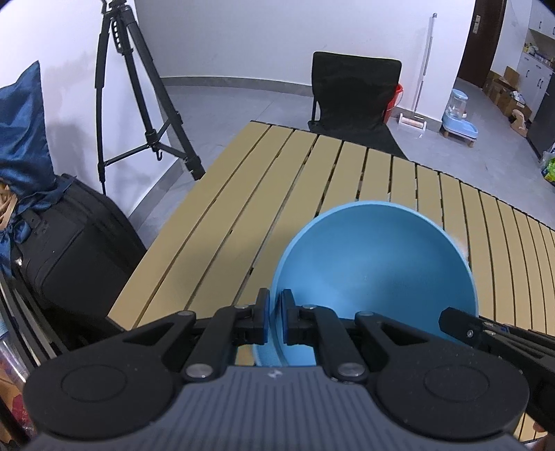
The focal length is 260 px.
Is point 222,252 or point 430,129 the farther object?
point 430,129

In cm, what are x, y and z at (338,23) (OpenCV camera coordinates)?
(37.7, -129.6, 118.9)

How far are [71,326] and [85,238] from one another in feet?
0.600

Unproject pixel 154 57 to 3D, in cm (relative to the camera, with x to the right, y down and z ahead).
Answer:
(-110.2, -156.8, 174.1)

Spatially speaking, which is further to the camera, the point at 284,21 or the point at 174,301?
the point at 284,21

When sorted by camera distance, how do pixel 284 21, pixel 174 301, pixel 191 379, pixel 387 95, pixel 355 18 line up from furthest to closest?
pixel 284 21, pixel 355 18, pixel 387 95, pixel 174 301, pixel 191 379

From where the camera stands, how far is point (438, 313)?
0.165 meters

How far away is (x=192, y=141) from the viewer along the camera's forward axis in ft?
4.667

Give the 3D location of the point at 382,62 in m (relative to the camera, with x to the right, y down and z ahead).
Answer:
(0.384, -0.617, 0.739)

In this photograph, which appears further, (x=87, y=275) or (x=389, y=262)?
(x=87, y=275)

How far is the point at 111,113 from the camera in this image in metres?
0.680

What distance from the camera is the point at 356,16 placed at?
1.104 m

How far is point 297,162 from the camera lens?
19.86 inches

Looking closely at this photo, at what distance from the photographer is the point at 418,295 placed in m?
0.185

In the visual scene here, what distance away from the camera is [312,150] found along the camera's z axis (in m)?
0.529

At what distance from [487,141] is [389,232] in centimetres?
227.6

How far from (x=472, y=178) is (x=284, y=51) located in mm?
1499

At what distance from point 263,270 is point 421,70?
5.422 feet

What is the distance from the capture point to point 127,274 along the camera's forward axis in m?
0.485

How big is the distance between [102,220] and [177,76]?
6.822ft

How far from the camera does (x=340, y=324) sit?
87 millimetres

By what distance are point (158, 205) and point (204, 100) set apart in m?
1.092

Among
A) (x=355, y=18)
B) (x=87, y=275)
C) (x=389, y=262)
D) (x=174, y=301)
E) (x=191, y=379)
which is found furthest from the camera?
(x=355, y=18)
